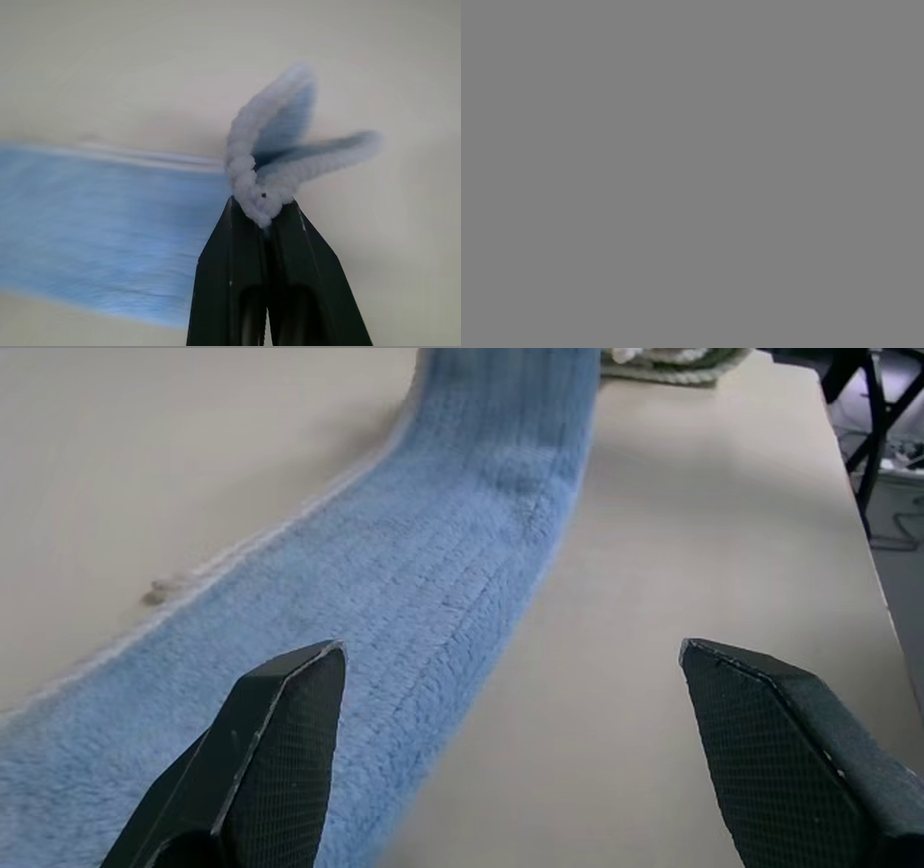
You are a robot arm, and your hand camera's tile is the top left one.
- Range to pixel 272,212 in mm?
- 68 mm
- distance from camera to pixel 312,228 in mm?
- 68 mm
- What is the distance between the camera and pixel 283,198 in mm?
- 72 mm
